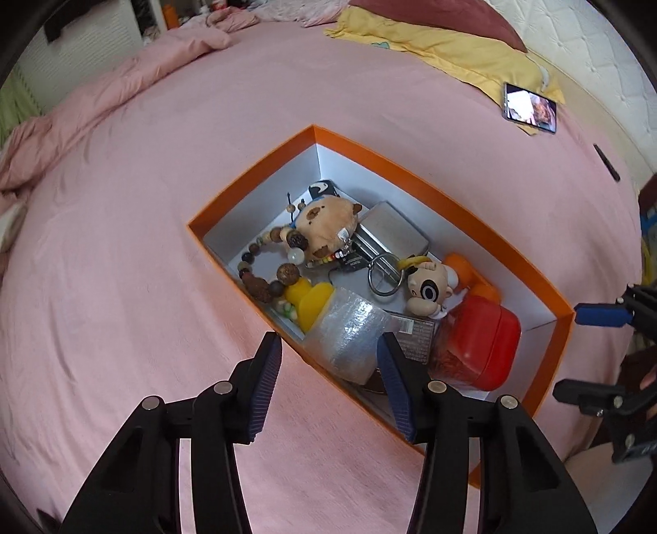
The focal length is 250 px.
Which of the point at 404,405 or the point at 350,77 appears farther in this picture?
the point at 350,77

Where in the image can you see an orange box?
(460, 203)

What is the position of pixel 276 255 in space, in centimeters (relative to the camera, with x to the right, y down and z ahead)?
(-4.1, -1.6, 20.3)

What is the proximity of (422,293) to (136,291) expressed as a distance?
247 mm

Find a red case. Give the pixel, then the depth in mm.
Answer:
[483,343], 117 mm

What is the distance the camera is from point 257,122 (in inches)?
11.04

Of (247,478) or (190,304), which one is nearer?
(247,478)

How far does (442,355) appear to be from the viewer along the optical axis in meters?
0.127

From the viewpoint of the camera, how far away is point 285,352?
6.79 inches

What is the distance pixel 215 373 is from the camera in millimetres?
165

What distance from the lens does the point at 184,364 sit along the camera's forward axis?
16.8 cm

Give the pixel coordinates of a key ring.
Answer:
[384,275]

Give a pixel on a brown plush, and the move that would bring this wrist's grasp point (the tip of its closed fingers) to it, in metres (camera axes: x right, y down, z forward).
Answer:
(327,226), offset (0.001, -0.068, 0.039)

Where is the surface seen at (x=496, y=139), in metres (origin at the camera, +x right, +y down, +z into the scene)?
(0.243, -0.194, 0.262)

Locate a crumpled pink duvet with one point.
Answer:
[103, 95]

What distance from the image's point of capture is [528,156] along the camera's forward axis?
253mm

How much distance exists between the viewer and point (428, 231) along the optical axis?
6.94 inches

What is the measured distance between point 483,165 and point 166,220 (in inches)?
14.34

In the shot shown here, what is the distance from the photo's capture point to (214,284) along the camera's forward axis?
0.637 ft

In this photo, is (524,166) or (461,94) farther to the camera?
(461,94)

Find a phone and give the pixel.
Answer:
(530, 108)

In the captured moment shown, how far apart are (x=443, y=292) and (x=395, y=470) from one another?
12.9 centimetres

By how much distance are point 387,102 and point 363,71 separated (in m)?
0.136
